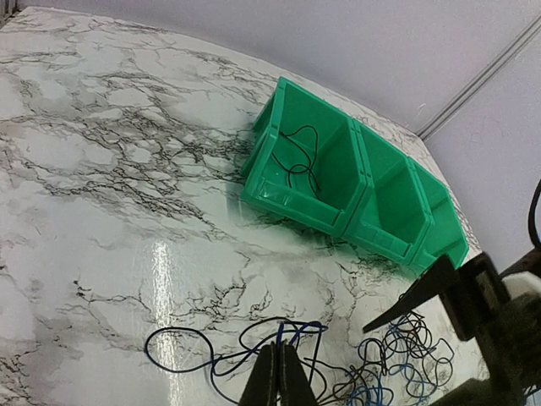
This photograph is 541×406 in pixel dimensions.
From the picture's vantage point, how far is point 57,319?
153 mm

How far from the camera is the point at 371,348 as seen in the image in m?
0.28

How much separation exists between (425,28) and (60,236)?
80.4 centimetres

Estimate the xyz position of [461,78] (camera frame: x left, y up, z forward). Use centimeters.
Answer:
(-57.7, 40.4, 69.2)

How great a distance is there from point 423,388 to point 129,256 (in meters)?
0.37

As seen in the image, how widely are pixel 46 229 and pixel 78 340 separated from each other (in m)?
0.09

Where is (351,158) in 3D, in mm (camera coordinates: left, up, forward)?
(-91, 60, 331)

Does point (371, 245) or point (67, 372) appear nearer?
point (67, 372)

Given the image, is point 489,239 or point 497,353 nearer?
point 497,353

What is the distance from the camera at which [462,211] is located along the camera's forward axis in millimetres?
749

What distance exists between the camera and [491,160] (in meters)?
0.68

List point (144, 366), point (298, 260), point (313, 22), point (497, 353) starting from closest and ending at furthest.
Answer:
point (497, 353)
point (144, 366)
point (298, 260)
point (313, 22)

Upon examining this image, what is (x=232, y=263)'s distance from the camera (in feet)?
0.85

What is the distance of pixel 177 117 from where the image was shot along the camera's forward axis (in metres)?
0.33

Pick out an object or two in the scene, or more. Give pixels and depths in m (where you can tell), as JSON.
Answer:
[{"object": "blue cable", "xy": [320, 327]}, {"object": "green bin", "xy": [338, 222], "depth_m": 0.303}]

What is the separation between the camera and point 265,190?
276mm

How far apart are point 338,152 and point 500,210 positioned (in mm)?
629

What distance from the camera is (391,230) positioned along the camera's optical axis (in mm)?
389
